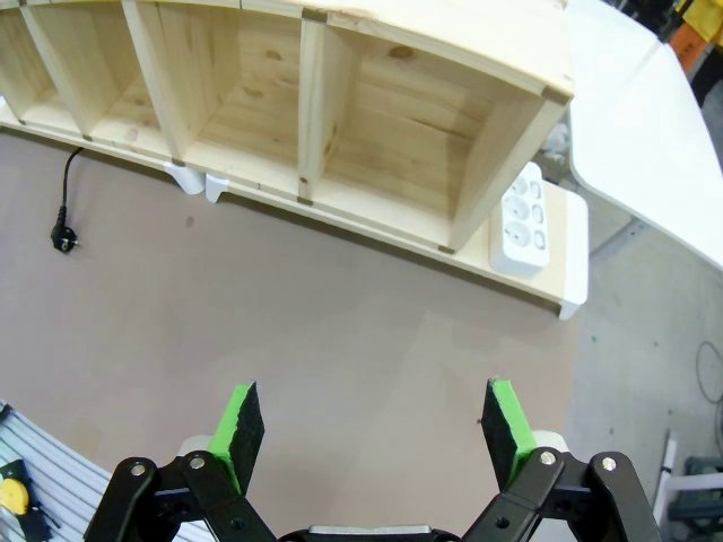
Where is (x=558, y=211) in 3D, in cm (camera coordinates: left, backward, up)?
(-30.5, -58.3, 10.6)

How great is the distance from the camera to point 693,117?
0.932 m

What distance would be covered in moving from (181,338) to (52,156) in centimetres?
43.9

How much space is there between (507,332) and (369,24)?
0.437 meters

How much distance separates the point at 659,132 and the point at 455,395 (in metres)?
0.918

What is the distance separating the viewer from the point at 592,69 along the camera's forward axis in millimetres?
884

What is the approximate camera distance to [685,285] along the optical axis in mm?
1799

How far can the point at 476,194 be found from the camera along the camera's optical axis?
1.440 ft

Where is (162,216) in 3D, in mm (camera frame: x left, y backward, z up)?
(289, -541, 92)

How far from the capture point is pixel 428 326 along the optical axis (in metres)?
0.535

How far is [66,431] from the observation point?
1.333ft

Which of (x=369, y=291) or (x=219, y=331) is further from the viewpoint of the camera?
(x=369, y=291)

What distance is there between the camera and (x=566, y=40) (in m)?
0.290

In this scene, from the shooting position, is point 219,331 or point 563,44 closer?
point 563,44

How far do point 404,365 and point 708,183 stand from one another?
1.004 meters

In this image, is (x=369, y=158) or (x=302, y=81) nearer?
(x=302, y=81)

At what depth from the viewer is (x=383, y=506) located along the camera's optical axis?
1.437ft
